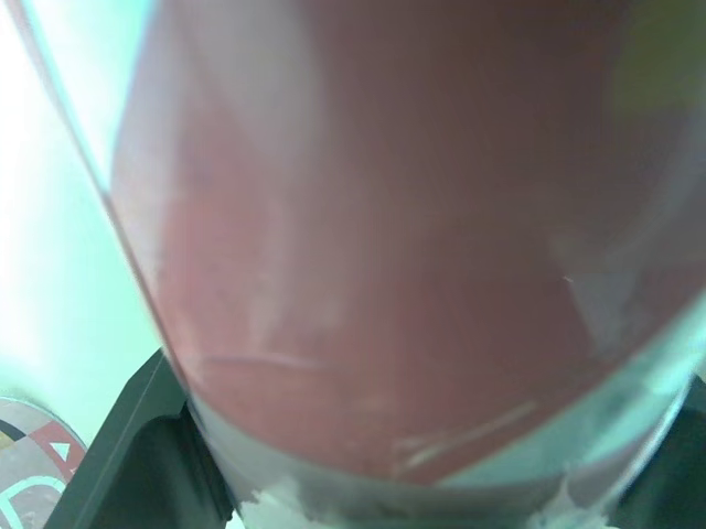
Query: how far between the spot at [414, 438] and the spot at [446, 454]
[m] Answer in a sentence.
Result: From the spot at [414, 438] to the spot at [446, 454] it is 0.005 m.
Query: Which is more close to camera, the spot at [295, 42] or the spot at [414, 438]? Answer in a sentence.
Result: Weighing the spot at [295, 42] against the spot at [414, 438] for camera distance, the nearer is the spot at [414, 438].
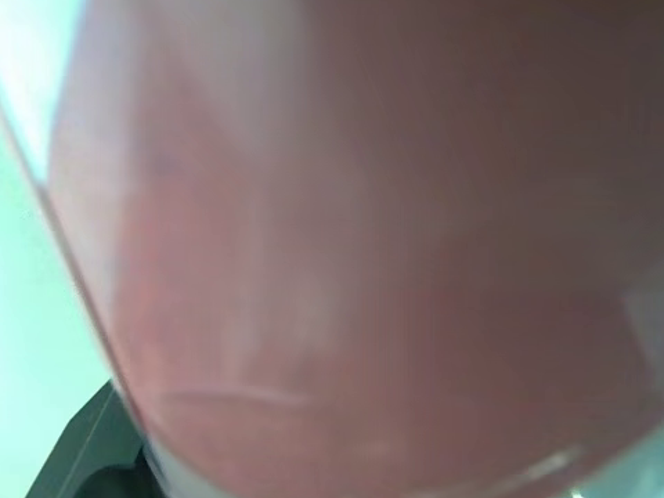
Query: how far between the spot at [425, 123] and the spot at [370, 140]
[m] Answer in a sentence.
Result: From the spot at [425, 123] to the spot at [370, 140] it is 0.010 m.
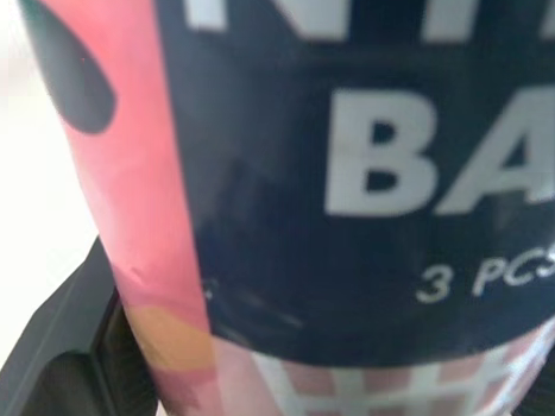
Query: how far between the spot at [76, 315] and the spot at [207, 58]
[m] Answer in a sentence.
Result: From the spot at [76, 315] to the spot at [207, 58] it is 0.039 m.
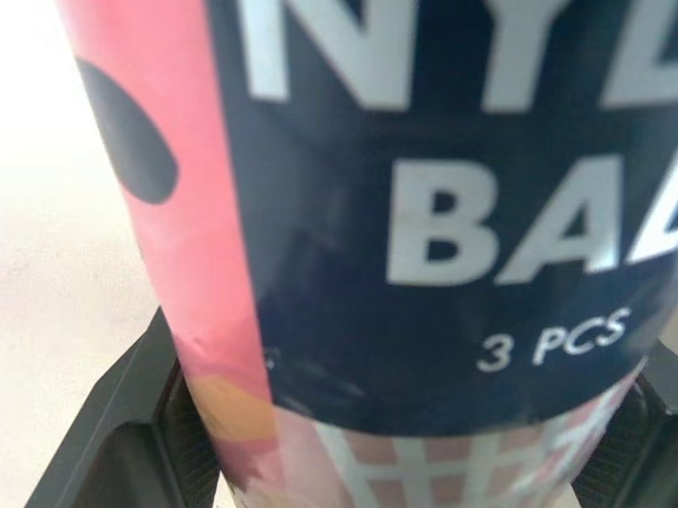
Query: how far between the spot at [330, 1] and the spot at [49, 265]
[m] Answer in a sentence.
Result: From the spot at [330, 1] to the spot at [49, 265] it is 0.104 m.
